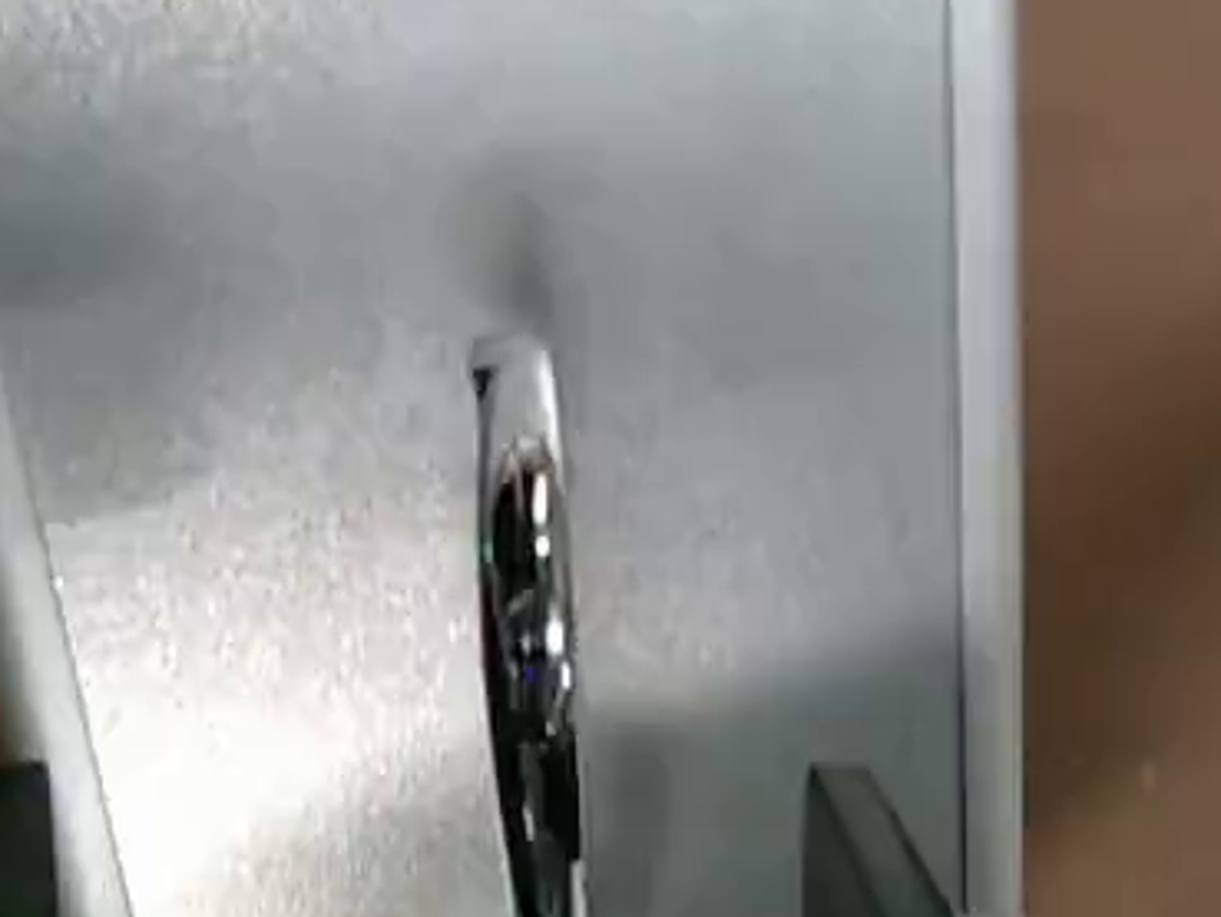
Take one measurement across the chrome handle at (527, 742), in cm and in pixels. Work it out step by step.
Physical size ~ 1.1 cm
Endpoints: (490, 746), (578, 738)
Size in pixels = sqrt((578 - 490)**2 + (746 - 738)**2) = 88 px
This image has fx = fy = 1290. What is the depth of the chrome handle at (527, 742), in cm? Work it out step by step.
Depth = focal length * physical size / size in pixels = 1290 * 1.1 / 88 = 16.1 cm
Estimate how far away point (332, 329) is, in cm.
17.0
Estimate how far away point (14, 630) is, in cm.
17.4
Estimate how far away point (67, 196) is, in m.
0.160
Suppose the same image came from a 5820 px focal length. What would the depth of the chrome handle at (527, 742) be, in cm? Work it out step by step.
Depth = focal length * physical size / size in pixels = 5820 * 1.1 / 88 = 72.8 cm
